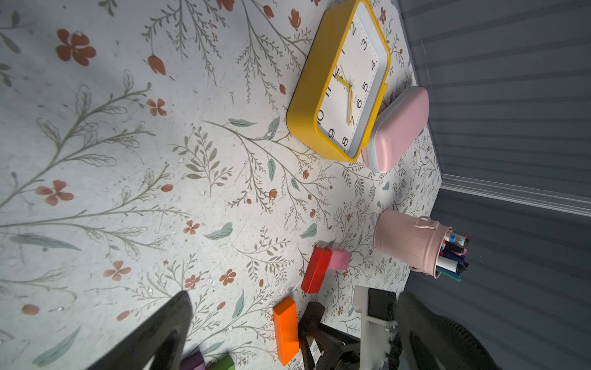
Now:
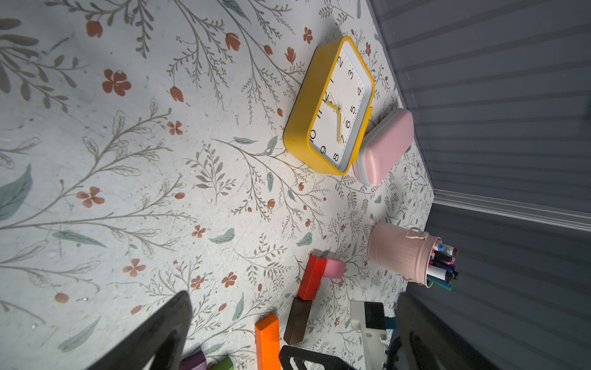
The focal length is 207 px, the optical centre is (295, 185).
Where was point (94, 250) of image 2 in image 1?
[66, 254]
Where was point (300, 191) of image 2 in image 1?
[305, 179]
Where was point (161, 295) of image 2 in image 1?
[151, 298]
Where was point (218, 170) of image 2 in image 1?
[211, 157]
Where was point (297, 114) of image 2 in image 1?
[303, 91]
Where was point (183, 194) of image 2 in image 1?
[171, 186]
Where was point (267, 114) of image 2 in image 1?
[267, 91]
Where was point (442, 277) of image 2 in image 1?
[453, 269]
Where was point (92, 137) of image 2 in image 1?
[49, 118]
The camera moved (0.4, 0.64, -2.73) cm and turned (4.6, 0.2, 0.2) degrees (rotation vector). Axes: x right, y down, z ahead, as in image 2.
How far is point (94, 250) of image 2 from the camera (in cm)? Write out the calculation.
Same point in image 1: (66, 254)
Lens distortion: small
With the camera's turn undone = (66, 254) rotated by (-4.6, -0.2, -0.2) degrees = (57, 274)
Parallax in x = 57 − 94 = -37 px
Pixels from centre = 57 − 295 = -238 px
Depth = (focal length × move right − pixels from centre × move ahead) / parallax = (207 × 0.4 − (-238) × (-2.73)) / (-37) = (82.8 − 649.74) / (-37) = -566.94 / (-37) = 15.3 cm
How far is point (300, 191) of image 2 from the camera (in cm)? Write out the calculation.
Same point in image 1: (305, 179)
Lens distortion: small
With the camera's turn undone = (305, 179) rotated by (-4.6, -0.2, -0.2) degrees = (304, 196)
Parallax in y = 196 − 191 = 5 px, too small to triangulate
Depth ≈ 28.9 cm
